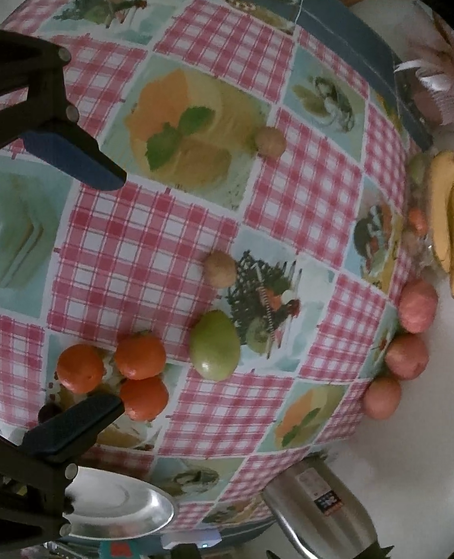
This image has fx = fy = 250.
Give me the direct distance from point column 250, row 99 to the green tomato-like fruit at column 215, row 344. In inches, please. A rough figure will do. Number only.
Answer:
8
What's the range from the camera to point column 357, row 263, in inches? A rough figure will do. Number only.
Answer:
10
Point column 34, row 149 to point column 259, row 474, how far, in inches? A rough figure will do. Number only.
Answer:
16
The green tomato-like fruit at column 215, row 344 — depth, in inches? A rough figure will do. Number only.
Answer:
6
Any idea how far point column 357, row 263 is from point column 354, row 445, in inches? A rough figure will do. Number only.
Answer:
14
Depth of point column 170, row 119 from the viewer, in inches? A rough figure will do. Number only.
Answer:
6
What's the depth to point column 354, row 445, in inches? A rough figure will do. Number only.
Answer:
13
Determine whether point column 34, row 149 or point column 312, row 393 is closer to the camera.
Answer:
point column 34, row 149
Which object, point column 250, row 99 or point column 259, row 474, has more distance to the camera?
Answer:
point column 259, row 474
